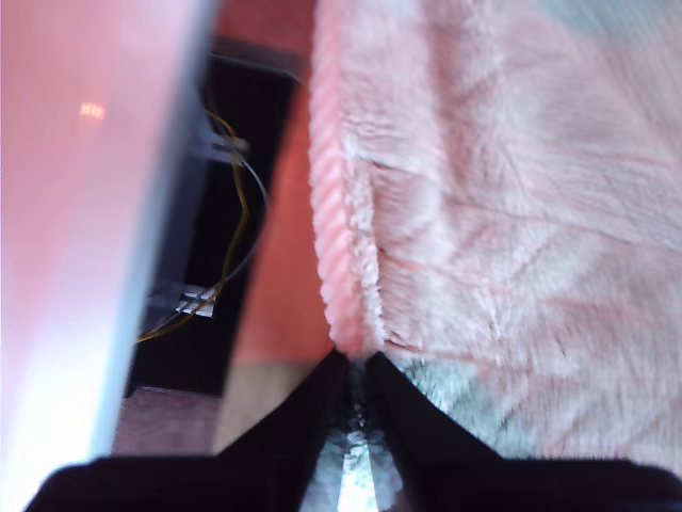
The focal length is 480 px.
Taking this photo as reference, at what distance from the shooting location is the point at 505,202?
132 mm

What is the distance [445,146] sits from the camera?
13.1 cm

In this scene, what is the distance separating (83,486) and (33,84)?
11.6cm

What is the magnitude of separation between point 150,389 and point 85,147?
0.219ft

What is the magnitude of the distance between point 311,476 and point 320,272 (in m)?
0.062

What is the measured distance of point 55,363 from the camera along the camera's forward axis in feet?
0.418

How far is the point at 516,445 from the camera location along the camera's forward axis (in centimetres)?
13.0

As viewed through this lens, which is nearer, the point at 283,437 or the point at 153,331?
the point at 283,437

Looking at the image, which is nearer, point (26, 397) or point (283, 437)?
point (283, 437)

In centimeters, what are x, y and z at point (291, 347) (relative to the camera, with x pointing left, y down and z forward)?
(1.6, 2.4, 13.2)

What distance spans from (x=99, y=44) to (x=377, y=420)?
0.396ft

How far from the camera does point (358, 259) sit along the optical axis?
4.95 inches

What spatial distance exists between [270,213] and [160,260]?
1.27 inches

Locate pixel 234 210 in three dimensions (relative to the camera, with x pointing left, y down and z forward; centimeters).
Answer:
(3.1, -1.3, 13.2)

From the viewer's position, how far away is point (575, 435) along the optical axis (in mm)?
131

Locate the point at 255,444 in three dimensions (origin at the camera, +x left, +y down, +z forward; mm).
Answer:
(16, 31, 81)

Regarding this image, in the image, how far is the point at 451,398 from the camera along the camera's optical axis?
0.421 feet

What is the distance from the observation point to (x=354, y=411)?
0.127 metres

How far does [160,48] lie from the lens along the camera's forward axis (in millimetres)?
132

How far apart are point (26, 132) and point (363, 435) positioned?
119mm
